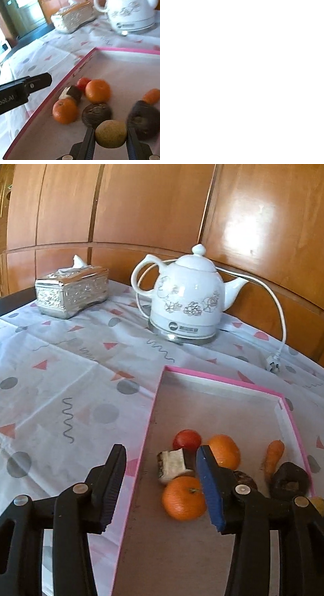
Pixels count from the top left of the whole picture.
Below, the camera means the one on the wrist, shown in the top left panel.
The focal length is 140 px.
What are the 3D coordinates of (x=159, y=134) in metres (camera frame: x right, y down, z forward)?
(0.083, 0.058, 0.123)

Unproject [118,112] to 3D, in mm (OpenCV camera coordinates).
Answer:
(56, 47, 197)

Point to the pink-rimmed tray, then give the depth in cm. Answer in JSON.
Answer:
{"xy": [136, 51], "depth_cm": 26.1}

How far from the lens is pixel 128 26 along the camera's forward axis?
0.372 meters

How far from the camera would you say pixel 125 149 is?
0.152m

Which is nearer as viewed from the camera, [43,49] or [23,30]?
[43,49]

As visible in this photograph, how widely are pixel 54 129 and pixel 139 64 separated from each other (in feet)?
0.651

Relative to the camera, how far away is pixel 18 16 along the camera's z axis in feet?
11.744

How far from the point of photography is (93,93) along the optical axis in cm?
20.4

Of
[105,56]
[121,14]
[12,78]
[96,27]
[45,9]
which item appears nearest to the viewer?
[105,56]

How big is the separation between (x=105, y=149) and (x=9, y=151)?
149mm

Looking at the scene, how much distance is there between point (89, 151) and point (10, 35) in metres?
2.731

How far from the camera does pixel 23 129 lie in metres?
0.205

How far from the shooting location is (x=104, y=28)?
481mm

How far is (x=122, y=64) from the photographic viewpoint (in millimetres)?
279

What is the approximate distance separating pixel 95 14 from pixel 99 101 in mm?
538

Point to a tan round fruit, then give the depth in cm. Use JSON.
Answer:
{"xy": [110, 134], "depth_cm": 10.1}

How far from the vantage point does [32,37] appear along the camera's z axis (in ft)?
2.615

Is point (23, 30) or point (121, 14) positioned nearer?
point (121, 14)
